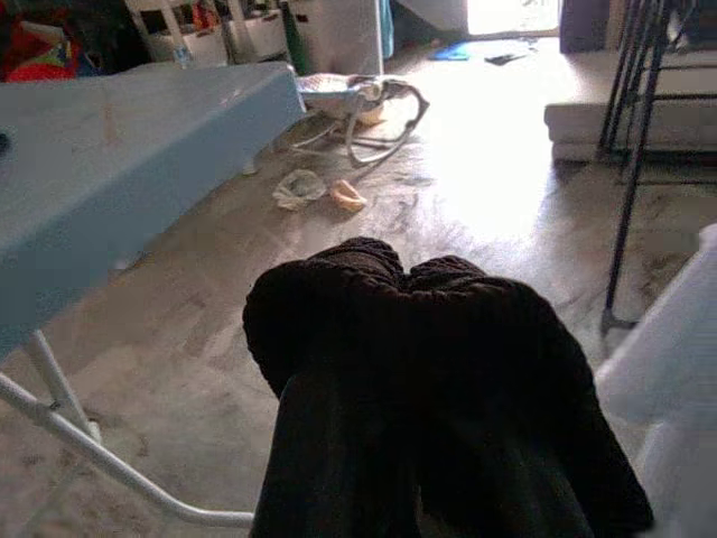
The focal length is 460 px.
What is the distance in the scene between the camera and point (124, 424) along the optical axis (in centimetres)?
96.3

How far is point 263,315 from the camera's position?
7.7cm

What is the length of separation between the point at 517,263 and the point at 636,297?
0.276 metres

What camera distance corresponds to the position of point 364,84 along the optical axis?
5.195ft

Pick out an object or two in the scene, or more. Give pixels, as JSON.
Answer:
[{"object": "baby bouncer", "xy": [359, 101]}]

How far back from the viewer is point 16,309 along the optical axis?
220 millimetres

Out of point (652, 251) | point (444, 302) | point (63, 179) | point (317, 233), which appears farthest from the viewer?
point (317, 233)

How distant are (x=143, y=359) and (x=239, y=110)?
36.92 inches

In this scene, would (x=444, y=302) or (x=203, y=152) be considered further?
(x=203, y=152)

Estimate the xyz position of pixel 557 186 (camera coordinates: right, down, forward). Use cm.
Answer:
(60.3, -25.5, 139.7)

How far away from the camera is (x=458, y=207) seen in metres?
1.396

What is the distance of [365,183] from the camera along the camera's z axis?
1.607 m

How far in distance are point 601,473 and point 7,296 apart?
0.252 meters

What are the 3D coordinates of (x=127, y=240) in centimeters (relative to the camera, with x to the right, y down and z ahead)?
(-14.2, -1.8, 27.4)

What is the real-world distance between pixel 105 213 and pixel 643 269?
45.42 inches

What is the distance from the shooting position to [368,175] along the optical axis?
1.649 m

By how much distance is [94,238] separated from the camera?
0.255m

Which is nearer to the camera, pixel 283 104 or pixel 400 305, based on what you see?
pixel 400 305
